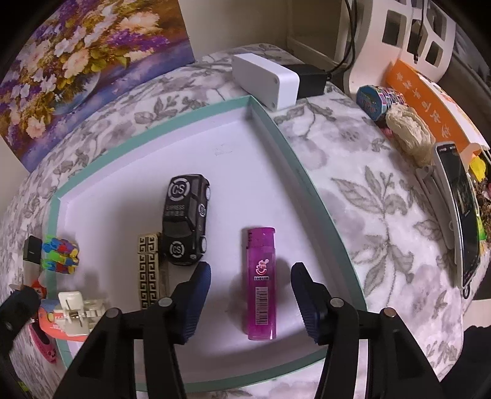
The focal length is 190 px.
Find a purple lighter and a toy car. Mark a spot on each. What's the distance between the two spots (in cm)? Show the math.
Purple lighter: pixel (261, 258), depth ≈ 12.5 cm
Toy car: pixel (188, 193), depth ≈ 12.8 cm
Offset across the image ≈ 6.8 cm
Depth offset = 12.8 − 12.5 = 0.3 cm
Straight-line distance = √(offset across the image² + depth offset²) = √(6.8² + 0.3²) = 6.8 cm
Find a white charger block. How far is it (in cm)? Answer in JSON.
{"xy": [263, 78], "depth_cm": 17.4}
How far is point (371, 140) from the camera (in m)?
0.176
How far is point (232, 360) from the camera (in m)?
0.109
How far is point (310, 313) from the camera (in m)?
0.075
